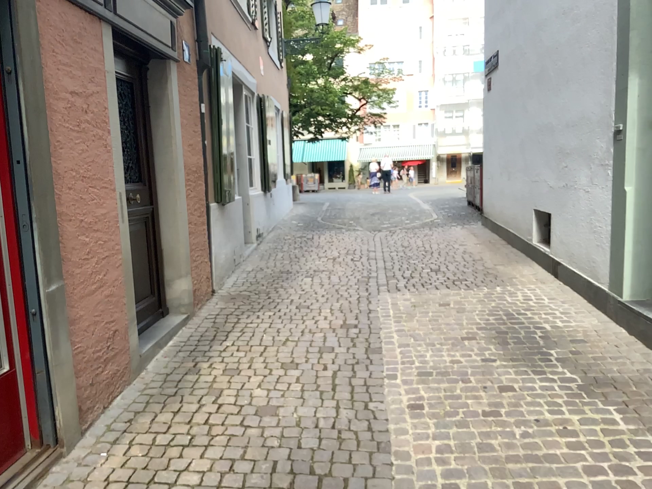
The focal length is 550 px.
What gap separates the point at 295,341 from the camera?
3939mm

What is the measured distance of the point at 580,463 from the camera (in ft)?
7.63

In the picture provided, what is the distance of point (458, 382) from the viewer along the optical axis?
3.16 m

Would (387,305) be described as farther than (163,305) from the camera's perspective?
Yes

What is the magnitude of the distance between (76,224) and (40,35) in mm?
871

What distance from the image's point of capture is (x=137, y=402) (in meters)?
3.03

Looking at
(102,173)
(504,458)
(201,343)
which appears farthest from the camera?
(201,343)

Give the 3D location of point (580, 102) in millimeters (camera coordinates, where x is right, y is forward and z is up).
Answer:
(2183, 4586, 1199)

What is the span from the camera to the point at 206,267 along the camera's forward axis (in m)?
4.98

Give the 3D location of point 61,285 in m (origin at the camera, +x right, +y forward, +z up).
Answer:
(-1.19, 2.51, -0.19)

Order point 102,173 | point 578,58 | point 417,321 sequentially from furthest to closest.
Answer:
point 578,58, point 417,321, point 102,173

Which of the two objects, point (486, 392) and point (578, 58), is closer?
point (486, 392)

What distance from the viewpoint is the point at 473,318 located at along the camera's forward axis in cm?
423

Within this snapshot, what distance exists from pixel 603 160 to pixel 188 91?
10.9 feet

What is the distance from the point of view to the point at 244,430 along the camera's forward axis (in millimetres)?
2721

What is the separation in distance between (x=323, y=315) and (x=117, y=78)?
2.38 meters

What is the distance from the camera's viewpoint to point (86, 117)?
2848 mm

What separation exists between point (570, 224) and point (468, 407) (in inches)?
106

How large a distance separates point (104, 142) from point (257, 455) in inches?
73.0

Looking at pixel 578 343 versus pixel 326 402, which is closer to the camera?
pixel 326 402

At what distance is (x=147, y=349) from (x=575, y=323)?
305 cm

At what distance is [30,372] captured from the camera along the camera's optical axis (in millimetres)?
2490

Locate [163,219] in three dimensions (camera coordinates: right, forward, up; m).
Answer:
(-1.23, 4.27, 0.20)
